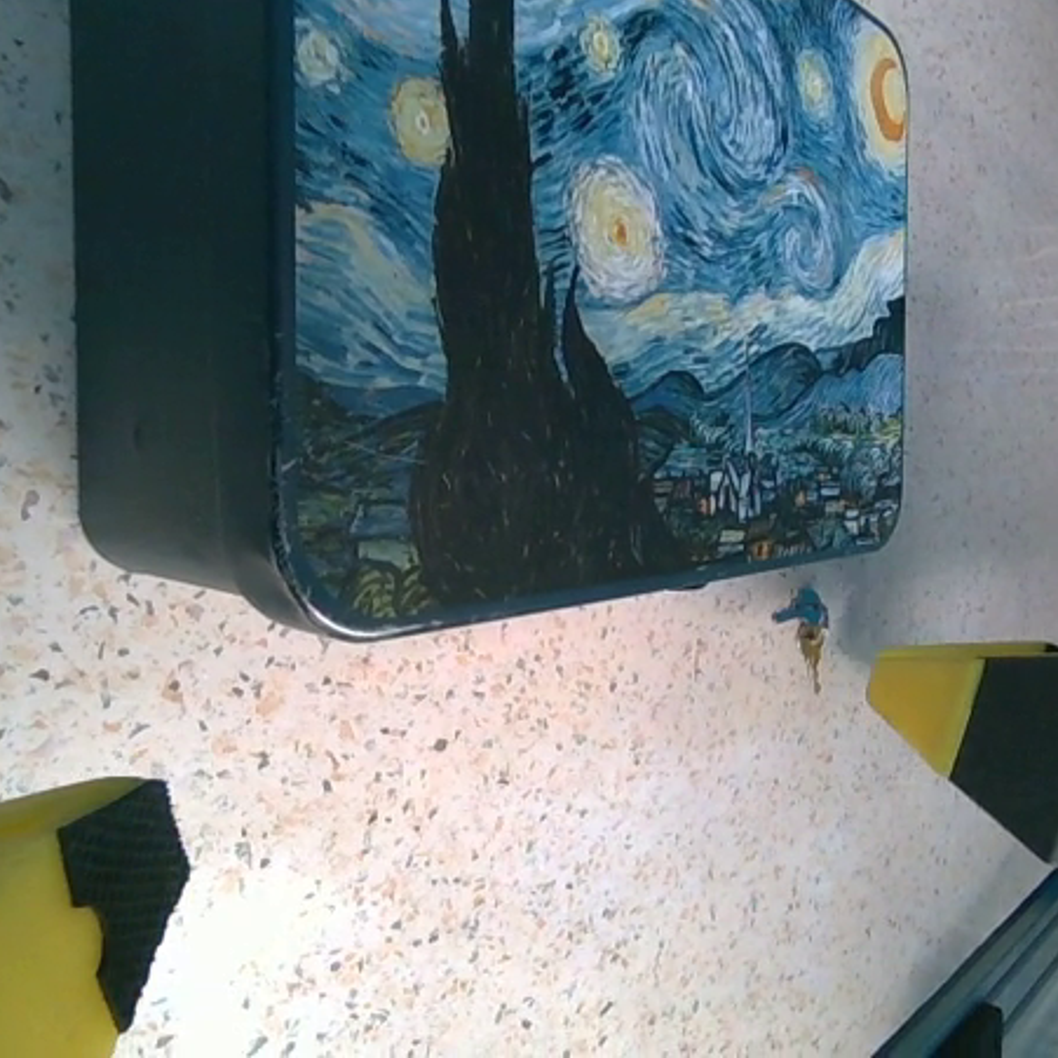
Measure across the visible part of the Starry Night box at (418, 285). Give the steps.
Actual span ≈ 18.2 cm
Opposite edges: (78, 285), (904, 285)
Span in the image = 904 - 78 = 826 px
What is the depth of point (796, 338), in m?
0.19
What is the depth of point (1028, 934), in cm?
55.8
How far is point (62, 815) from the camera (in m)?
0.08
